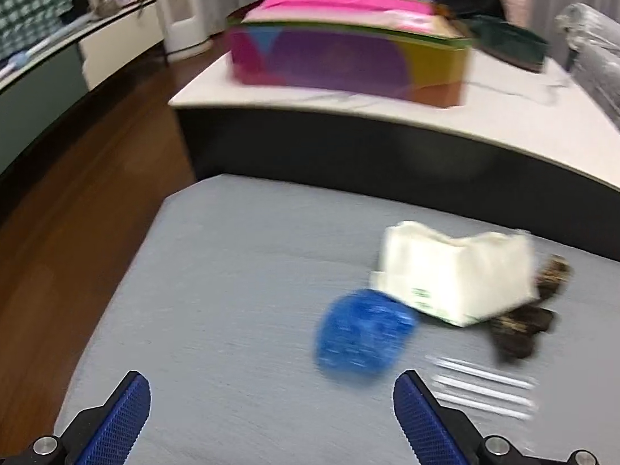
**Question:** Someone told to hand over the right one of the crumpled blue wrapper at x=362, y=336 and the dark crumpled wrapper at x=525, y=322, as seen in this photo, gives the crumpled blue wrapper at x=362, y=336. Was that wrong?
**Answer:** Yes

**Question:** If the white paper bag at x=457, y=271 must leave the photo by the nearest side, which way does it travel, left or right?
**Answer:** Right

**Question:** To centre the white paper bag at x=457, y=271 in a zoomed-in view, which direction should the image itself be dragged, right or left?
**Answer:** Left

